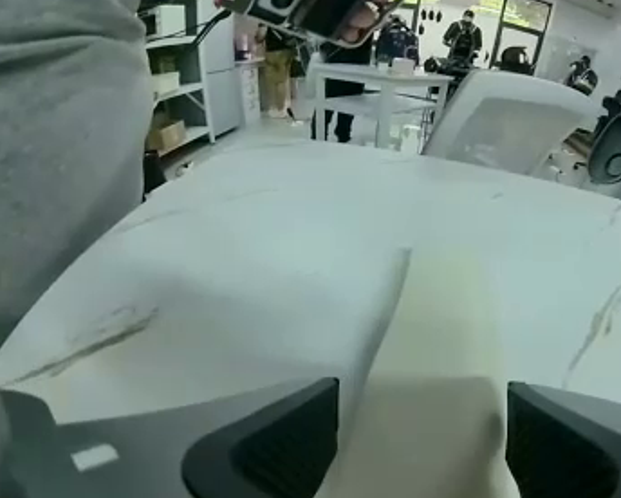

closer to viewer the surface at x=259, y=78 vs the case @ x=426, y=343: the case @ x=426, y=343
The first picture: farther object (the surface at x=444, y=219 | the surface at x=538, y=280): the surface at x=444, y=219
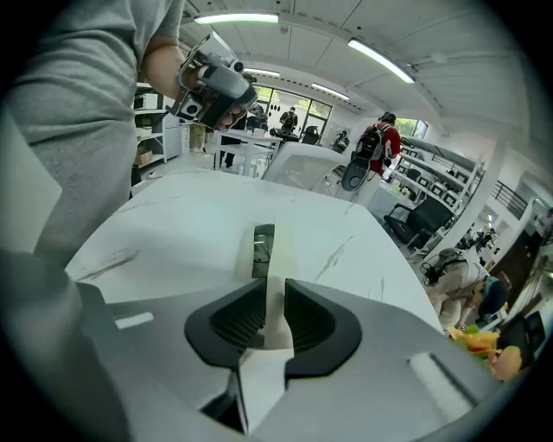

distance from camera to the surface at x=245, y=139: 1.31 m
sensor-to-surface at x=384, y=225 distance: 1.88 m
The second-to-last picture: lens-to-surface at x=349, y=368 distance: 0.15 m
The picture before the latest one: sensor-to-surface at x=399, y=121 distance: 3.32 m
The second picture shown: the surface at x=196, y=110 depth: 0.16 m
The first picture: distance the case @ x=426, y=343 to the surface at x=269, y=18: 0.28 m
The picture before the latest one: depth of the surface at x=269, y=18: 0.20 m
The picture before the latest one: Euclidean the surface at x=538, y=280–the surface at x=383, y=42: 1.94 m
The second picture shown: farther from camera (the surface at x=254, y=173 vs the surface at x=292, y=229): the surface at x=254, y=173
